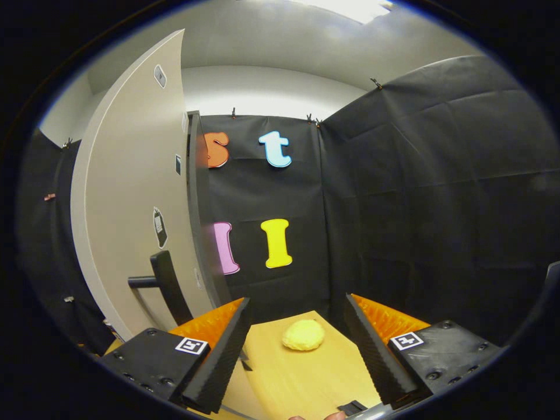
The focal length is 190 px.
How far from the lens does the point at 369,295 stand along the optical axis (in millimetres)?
726

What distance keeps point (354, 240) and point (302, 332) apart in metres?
0.54

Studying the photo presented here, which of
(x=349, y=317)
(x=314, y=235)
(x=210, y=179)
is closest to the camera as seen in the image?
(x=349, y=317)

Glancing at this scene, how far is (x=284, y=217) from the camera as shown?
100.5 centimetres

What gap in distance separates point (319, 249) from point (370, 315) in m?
0.99

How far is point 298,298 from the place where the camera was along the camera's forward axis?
3.276ft

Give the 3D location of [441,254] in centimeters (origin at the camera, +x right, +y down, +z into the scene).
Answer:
(51.9, 16.3, 41.9)

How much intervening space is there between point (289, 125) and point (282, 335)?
4.307 feet

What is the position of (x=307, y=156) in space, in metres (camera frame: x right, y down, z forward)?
(0.163, -0.367, 1.079)

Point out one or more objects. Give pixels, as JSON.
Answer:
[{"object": "cabinet door", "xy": [130, 192]}, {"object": "door handle", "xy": [165, 284]}, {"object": "desk", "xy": [304, 379]}]

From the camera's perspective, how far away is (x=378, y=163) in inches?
26.47

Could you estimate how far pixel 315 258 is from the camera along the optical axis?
1.04m

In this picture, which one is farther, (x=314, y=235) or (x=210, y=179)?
(x=314, y=235)

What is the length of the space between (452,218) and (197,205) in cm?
70.7

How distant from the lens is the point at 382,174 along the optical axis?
659mm

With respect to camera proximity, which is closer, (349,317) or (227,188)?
(349,317)

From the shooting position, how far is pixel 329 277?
1049 millimetres

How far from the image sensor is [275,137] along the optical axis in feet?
3.36
